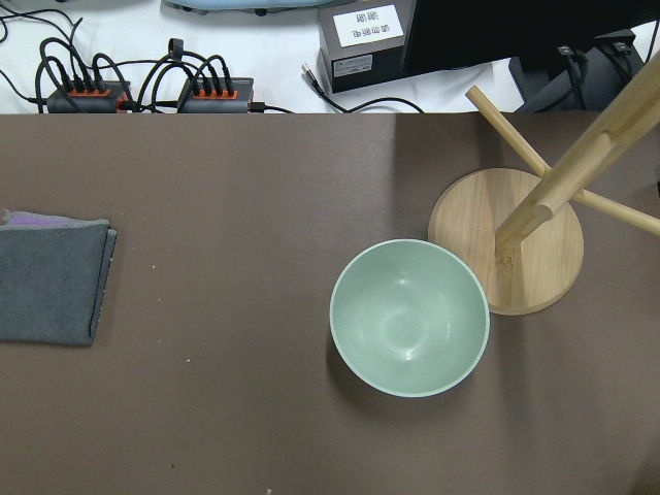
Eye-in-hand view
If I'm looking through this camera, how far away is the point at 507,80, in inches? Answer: Its depth is about 25.7 in.
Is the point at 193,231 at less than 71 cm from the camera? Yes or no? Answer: yes
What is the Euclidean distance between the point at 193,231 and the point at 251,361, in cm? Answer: 14.7 cm or so.
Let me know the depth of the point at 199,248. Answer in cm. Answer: Around 48.7 cm.
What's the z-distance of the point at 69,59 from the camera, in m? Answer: 0.673 m.
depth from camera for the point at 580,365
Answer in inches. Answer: About 17.4 in.
